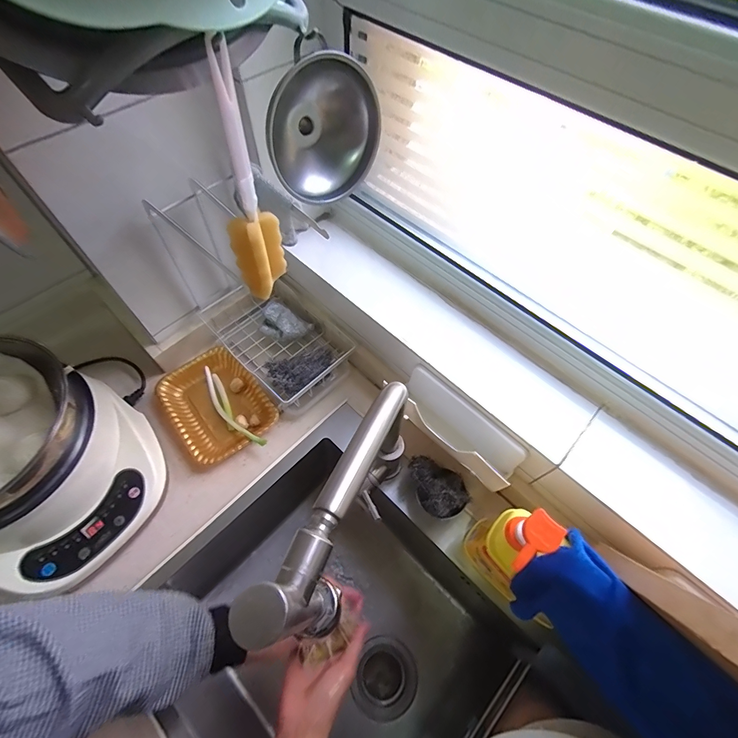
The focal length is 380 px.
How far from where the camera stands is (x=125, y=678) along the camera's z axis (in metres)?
0.34

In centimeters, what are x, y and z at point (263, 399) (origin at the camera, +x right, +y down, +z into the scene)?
(-17.6, 5.1, 62.4)

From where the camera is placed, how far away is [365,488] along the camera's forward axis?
0.52m

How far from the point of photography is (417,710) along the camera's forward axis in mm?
604

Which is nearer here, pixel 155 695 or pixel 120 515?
pixel 155 695

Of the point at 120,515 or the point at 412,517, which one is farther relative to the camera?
the point at 412,517

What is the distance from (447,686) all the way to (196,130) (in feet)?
3.01

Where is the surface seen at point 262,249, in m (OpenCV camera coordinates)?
(-0.101, -0.113, 0.355)

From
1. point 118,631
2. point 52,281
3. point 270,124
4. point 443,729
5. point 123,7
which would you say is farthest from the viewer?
point 52,281

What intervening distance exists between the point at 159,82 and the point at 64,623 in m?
0.46

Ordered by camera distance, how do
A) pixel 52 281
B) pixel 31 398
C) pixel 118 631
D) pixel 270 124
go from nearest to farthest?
1. pixel 270 124
2. pixel 118 631
3. pixel 31 398
4. pixel 52 281

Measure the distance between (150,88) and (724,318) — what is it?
943 millimetres

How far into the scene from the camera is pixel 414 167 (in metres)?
0.77

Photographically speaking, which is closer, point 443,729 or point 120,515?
point 120,515

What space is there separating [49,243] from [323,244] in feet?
1.39

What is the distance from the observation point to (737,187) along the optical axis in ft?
2.25

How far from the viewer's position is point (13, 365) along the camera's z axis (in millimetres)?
510

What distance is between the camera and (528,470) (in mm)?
525

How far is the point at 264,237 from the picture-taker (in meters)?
0.36

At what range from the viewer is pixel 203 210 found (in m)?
0.53

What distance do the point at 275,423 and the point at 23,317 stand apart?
19.11 inches

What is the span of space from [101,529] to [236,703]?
388mm

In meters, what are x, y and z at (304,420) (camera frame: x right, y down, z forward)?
(-0.108, 0.086, 0.621)
